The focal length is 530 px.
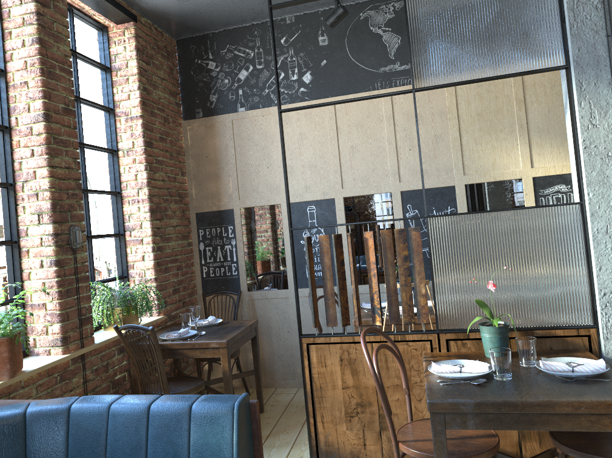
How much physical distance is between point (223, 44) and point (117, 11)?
115cm

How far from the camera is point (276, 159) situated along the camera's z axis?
4.78 meters

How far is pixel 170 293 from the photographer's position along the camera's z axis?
14.4 feet

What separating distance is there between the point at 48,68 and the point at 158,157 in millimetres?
1415

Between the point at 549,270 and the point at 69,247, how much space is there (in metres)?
2.63

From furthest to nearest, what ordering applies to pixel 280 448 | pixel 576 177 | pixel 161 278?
pixel 161 278, pixel 280 448, pixel 576 177

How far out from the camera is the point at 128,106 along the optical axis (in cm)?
418

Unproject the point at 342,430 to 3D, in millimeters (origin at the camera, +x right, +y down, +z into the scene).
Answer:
(193, 1087, 2945)

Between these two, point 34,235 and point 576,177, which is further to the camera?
point 34,235

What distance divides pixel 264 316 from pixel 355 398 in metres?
2.02

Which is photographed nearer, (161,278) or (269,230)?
(161,278)

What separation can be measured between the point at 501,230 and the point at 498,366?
2.52 ft

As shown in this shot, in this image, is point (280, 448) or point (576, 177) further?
point (280, 448)

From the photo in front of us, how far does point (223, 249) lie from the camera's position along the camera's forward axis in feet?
16.1

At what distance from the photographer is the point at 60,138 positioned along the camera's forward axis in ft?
10.2

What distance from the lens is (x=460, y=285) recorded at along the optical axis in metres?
2.84

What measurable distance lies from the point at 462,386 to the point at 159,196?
295 cm

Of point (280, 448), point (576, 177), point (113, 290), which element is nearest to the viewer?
point (576, 177)

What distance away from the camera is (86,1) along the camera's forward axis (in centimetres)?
370

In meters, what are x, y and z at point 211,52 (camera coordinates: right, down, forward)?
(-0.88, -1.65, 4.88)

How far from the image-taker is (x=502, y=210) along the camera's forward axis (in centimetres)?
275

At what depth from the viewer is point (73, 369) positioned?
10.0 feet

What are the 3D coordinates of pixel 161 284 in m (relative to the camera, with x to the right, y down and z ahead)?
(-1.17, 0.45, 4.25)
